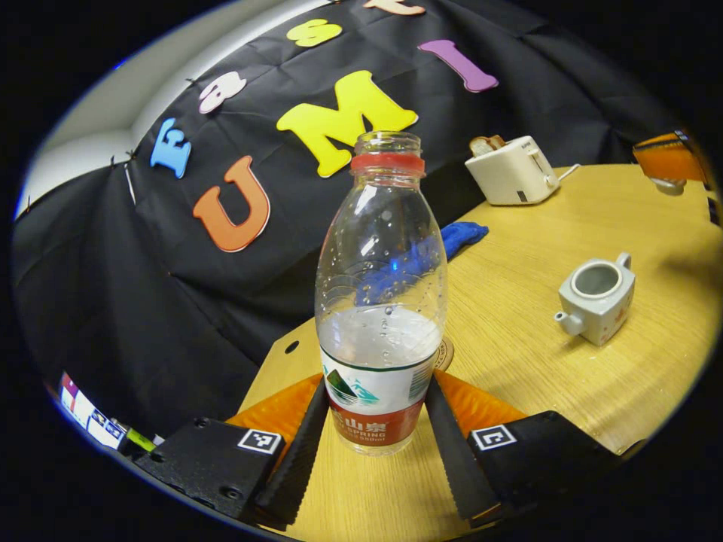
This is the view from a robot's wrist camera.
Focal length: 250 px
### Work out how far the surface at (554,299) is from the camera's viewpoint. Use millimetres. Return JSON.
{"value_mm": 199}

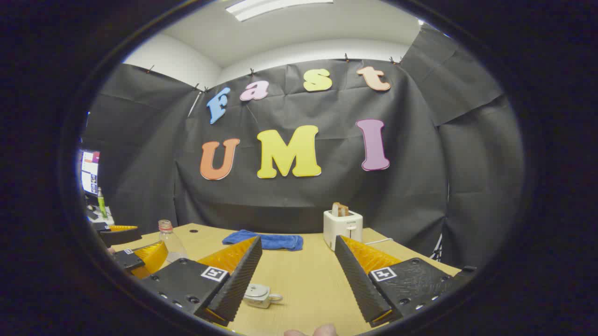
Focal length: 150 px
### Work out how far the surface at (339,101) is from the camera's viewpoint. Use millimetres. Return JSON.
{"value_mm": 765}

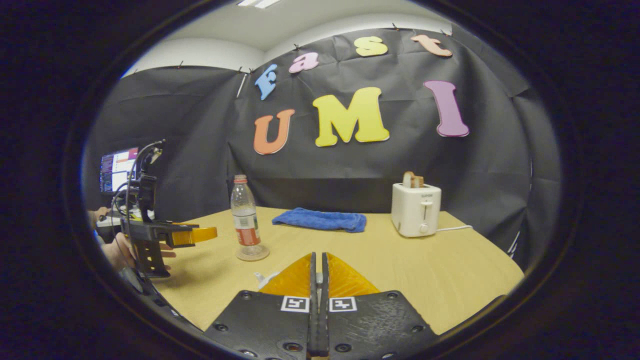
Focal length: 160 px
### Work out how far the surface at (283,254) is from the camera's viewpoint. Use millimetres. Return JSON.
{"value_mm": 370}

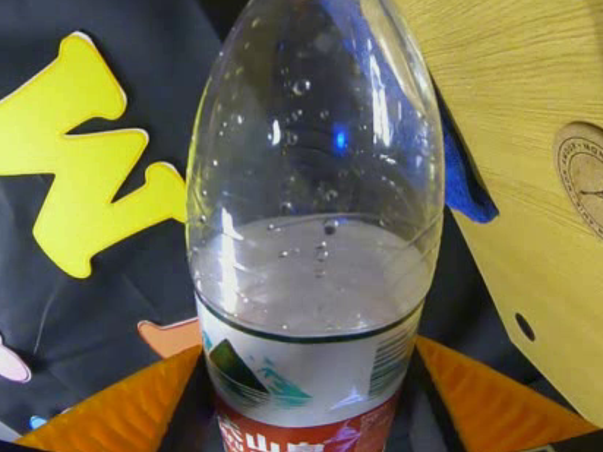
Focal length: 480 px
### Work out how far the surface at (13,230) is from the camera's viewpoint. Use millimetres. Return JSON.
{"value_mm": 634}

